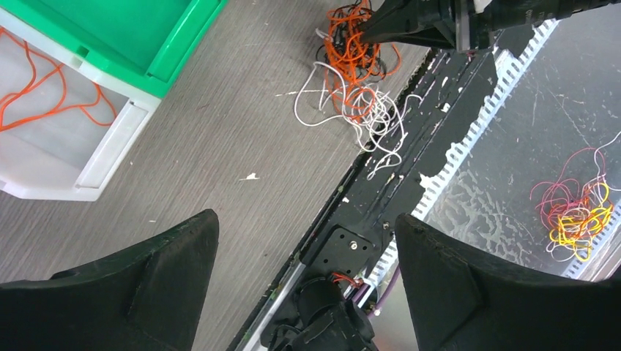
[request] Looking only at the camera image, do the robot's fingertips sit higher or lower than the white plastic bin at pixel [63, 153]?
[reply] lower
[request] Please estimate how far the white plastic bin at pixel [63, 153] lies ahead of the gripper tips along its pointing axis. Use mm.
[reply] 136 mm
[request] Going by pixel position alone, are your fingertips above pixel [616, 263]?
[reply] yes
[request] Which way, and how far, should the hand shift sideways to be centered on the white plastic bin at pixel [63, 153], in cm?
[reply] 24.2 cm to the left
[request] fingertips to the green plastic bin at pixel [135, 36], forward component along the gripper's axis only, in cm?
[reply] 21.3 cm
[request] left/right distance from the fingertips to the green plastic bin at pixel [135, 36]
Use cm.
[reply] 16.5 cm to the left
